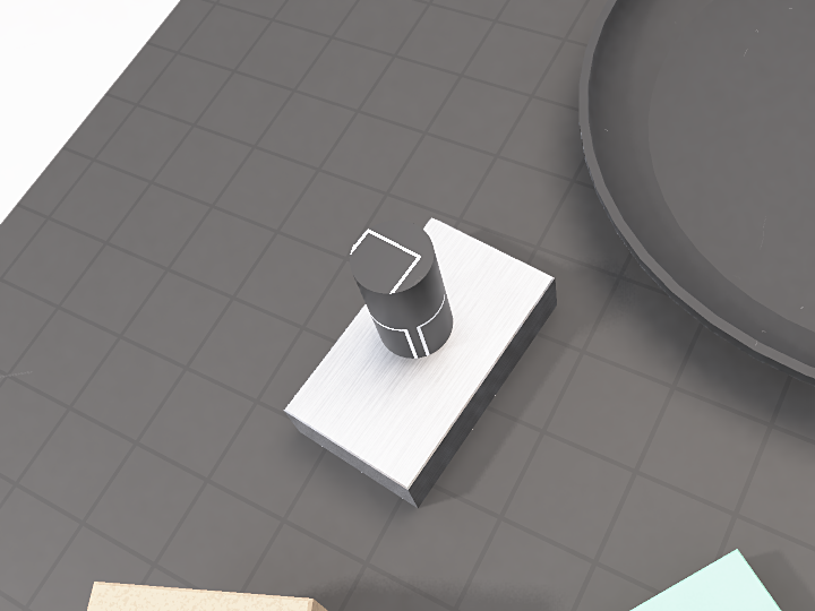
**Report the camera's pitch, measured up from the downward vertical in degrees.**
30

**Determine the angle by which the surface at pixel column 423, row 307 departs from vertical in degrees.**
0

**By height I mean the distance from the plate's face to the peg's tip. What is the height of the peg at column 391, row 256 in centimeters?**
4

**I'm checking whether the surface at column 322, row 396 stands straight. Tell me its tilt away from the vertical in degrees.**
90

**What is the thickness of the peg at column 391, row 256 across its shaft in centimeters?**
2

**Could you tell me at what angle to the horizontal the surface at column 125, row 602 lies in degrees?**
0

